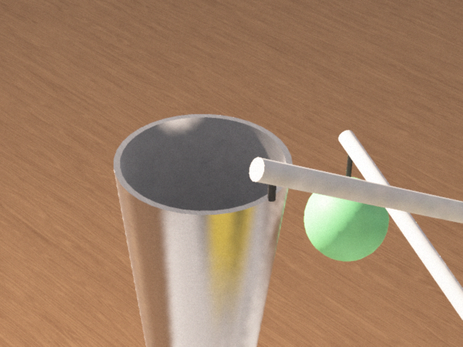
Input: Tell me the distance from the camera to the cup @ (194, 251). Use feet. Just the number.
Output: 1.7
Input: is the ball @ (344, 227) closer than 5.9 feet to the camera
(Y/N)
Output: Y
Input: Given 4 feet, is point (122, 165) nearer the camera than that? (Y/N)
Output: Y
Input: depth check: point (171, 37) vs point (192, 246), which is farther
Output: point (171, 37)
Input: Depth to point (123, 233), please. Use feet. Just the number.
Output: 7.9
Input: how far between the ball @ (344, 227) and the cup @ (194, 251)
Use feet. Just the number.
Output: 0.8
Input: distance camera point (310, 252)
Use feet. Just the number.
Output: 7.8
